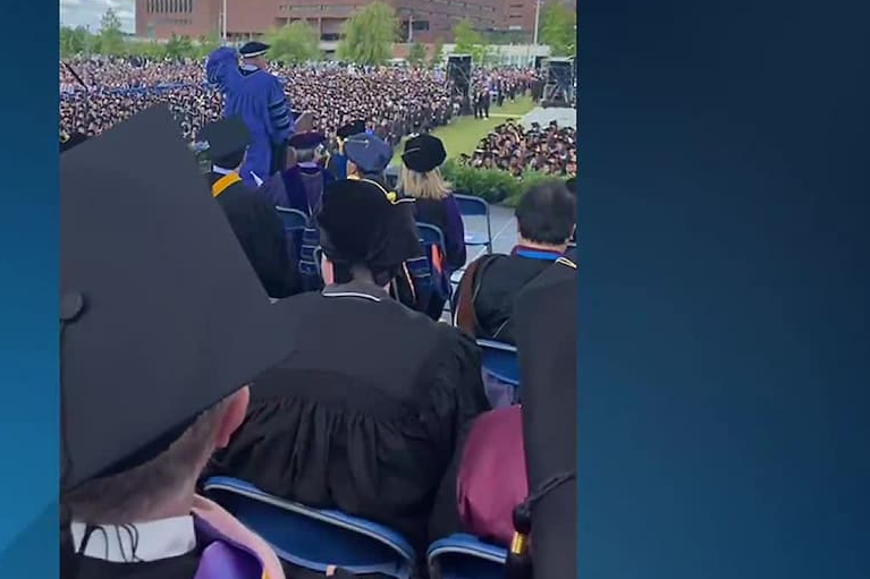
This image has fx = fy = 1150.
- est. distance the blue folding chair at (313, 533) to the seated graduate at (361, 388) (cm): 31
